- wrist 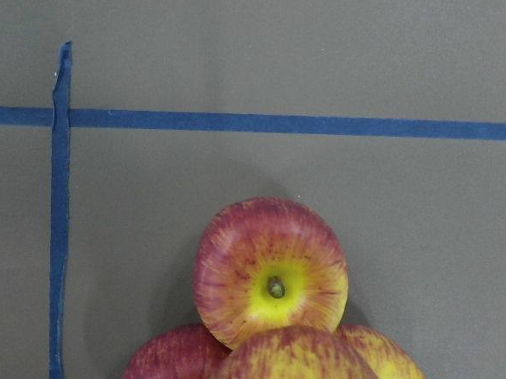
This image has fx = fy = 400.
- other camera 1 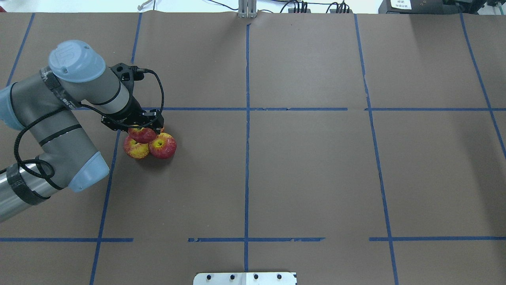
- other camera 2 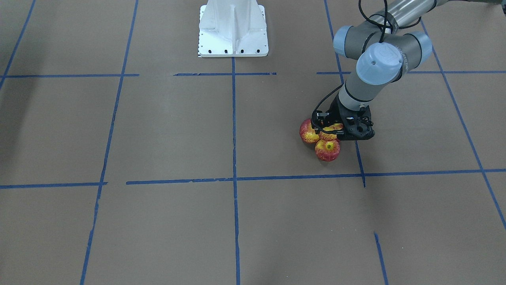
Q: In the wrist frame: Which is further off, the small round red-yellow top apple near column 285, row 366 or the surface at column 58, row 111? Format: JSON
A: {"value": "surface at column 58, row 111"}
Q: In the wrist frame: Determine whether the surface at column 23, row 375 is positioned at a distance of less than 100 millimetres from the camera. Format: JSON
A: {"value": false}
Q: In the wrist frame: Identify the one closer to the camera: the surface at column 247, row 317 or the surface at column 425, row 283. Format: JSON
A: {"value": "surface at column 247, row 317"}
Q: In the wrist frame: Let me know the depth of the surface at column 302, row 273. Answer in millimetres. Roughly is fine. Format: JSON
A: {"value_mm": 163}
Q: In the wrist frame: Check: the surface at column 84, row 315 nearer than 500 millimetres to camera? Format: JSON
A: {"value": true}
